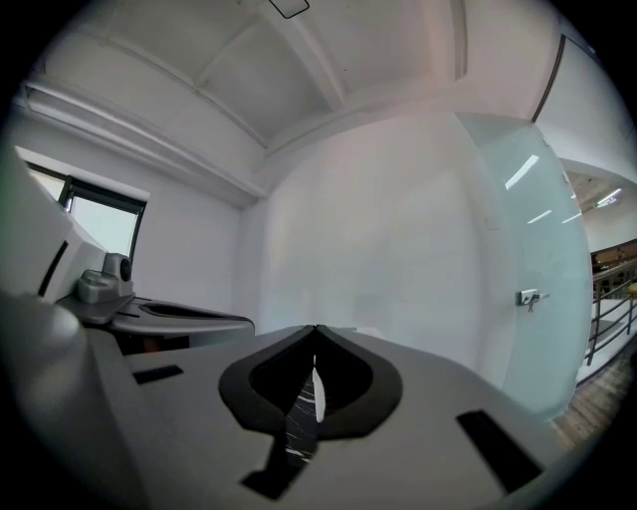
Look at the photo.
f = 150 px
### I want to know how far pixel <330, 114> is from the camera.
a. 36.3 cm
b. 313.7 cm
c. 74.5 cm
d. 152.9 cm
d

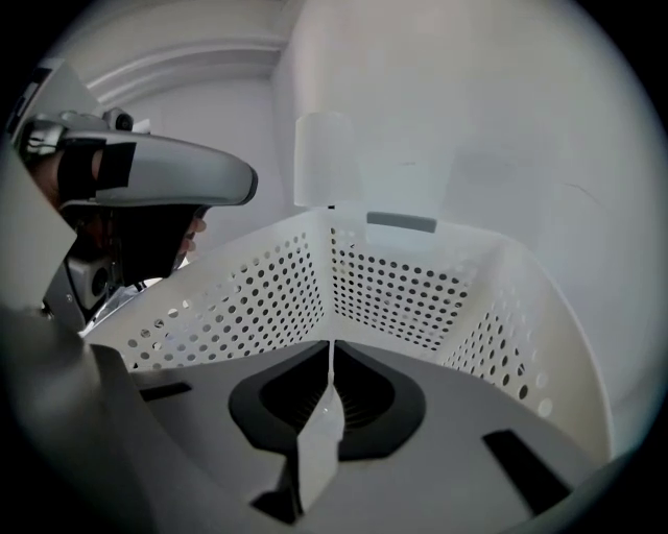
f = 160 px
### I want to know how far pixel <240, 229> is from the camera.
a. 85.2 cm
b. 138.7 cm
b

